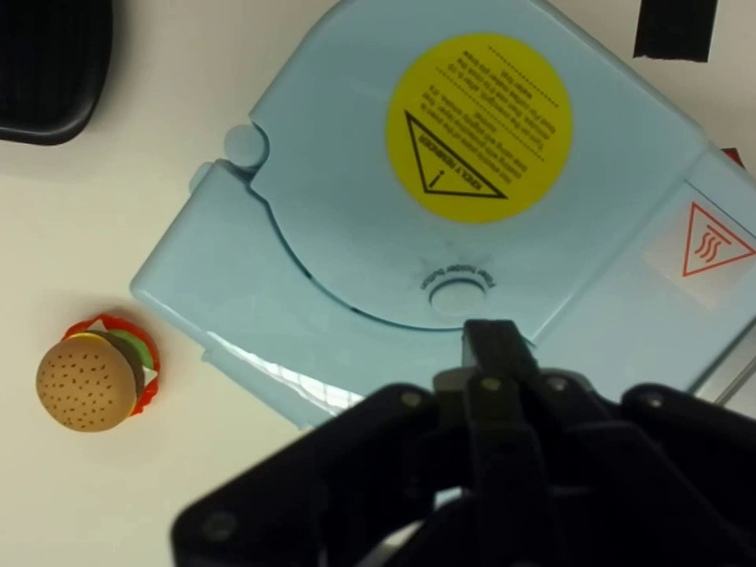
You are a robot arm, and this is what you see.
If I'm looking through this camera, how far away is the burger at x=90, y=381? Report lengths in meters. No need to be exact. Roughly 0.39 m
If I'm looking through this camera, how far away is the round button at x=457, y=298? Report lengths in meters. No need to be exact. Roughly 0.22 m
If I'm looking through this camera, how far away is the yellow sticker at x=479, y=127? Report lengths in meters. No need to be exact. Roughly 0.21 m
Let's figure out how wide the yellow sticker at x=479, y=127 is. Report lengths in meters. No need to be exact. Roughly 0.07 m
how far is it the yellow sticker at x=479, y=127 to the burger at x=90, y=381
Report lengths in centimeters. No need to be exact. Roughly 32 cm
